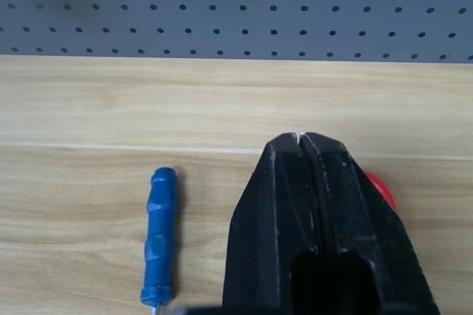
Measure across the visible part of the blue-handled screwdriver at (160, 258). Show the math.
Real size: about 1.5 cm
Endpoints: (145, 258), (171, 259)
Apparent size = sqrt((171 - 145)^2 + (259 - 258)^2) = 26 px
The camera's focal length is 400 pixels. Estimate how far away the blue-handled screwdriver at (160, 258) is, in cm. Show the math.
Distance = focal length * real size / apparent size = 400 * 1.5 / 26 = 23.1 cm
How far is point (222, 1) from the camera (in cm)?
29.7
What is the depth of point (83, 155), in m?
0.29
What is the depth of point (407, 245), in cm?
6.7
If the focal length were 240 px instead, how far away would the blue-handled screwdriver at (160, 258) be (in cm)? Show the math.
Distance = focal length * real size / apparent size = 240 * 1.5 / 26 = 13.8 cm
